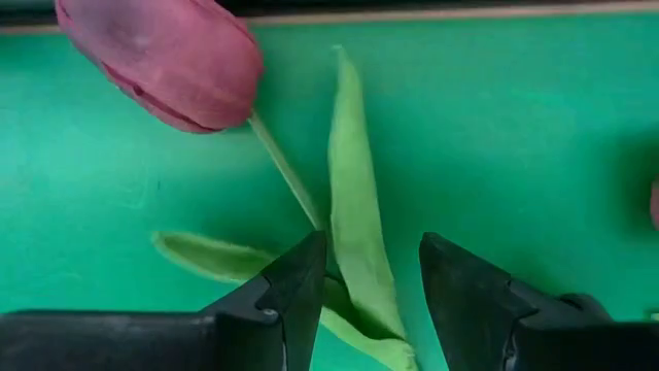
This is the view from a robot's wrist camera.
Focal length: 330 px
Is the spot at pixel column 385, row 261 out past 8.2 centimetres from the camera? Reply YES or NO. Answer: YES.
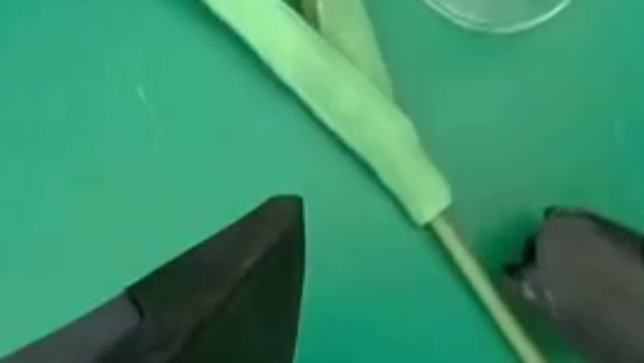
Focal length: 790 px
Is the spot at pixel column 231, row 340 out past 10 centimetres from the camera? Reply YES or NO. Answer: NO.
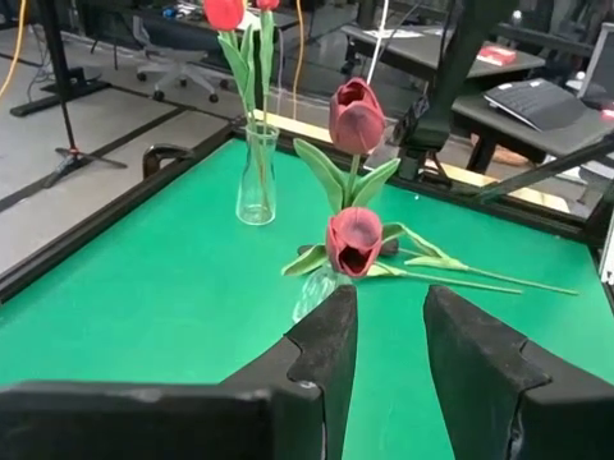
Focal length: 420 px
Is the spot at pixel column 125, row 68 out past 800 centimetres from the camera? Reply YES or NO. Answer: NO.
